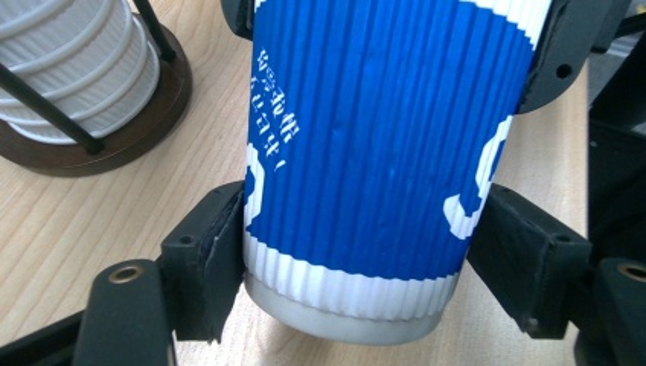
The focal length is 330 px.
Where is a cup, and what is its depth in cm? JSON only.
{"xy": [381, 138], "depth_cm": 5.5}
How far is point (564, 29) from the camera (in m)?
0.075
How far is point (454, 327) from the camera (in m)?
0.140
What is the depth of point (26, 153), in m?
0.160
